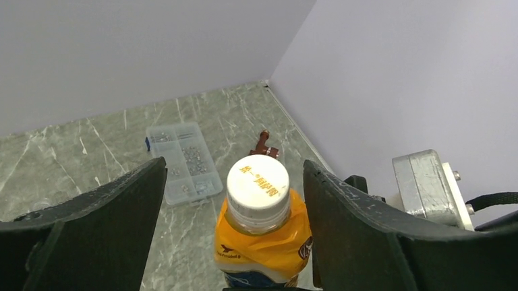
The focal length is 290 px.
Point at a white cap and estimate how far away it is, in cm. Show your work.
Pixel: (257, 176)
Opposite edges: (257, 154), (259, 228)
Span in pixels = sqrt((259 - 257)**2 + (228 - 154)**2) = 74 px
Real span ~ 3.5 cm
Distance from the camera = focal length * real span / span in pixels = 290 * 3.5 / 74 = 13.7 cm
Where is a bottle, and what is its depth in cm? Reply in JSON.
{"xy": [264, 237], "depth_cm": 14.6}
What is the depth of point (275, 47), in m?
0.930
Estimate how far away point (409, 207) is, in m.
0.153
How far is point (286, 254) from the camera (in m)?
0.150
